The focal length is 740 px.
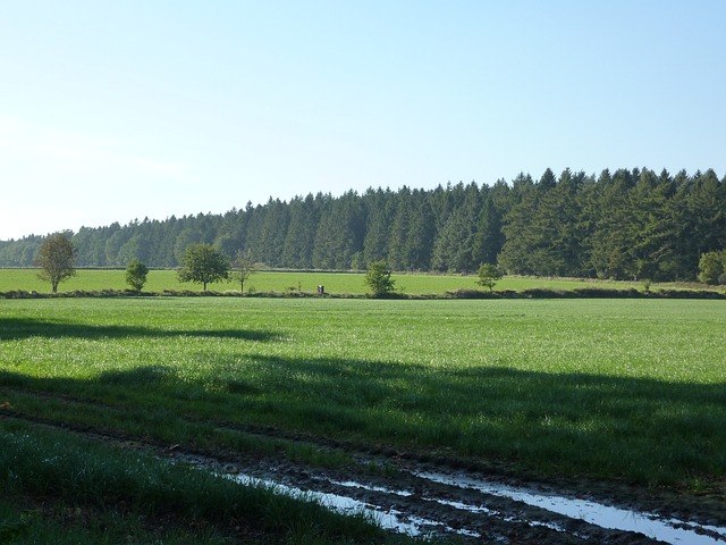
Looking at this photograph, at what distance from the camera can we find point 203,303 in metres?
70.9

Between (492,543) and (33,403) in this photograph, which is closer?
(492,543)

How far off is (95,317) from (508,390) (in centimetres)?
3354

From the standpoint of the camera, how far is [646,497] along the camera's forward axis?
30.1ft

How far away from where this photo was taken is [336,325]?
40438 mm

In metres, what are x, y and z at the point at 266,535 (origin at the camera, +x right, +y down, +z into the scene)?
(-0.96, 2.60, 7.32)

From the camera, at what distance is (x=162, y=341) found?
2789cm

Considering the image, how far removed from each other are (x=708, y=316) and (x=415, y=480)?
55314mm

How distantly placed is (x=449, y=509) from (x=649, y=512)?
235 centimetres

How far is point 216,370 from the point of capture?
740 inches

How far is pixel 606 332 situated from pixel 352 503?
1280 inches

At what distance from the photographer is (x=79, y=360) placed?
21109 mm

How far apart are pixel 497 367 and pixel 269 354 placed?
23.4 feet

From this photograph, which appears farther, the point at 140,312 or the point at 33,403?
the point at 140,312

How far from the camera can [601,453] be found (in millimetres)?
10805

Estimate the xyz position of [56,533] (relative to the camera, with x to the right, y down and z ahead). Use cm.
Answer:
(-281, 238, 675)

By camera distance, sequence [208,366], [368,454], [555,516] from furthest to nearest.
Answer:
[208,366] > [368,454] > [555,516]

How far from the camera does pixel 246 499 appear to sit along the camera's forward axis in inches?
312

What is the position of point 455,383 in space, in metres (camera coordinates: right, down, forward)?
(2.18, 2.60, 17.38)

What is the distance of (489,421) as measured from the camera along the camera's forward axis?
1295 centimetres

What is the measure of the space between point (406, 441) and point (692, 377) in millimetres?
10495

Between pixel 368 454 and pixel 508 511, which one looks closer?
pixel 508 511

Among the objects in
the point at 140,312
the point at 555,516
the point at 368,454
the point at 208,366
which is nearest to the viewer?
the point at 555,516
